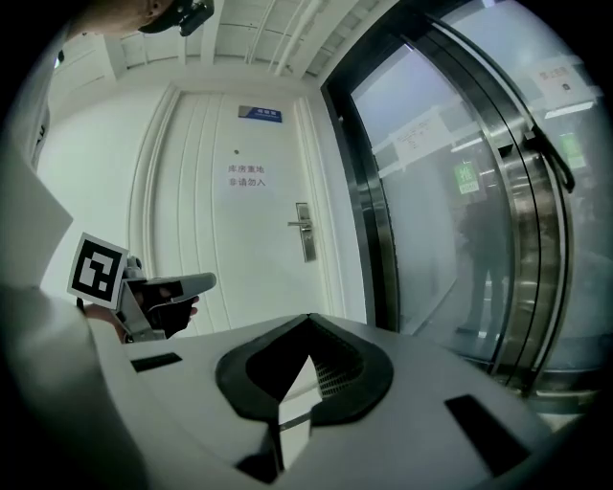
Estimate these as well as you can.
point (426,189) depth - 60 cm.
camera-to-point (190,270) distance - 52 cm.
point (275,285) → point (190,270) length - 40 cm.
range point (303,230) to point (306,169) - 37 cm.
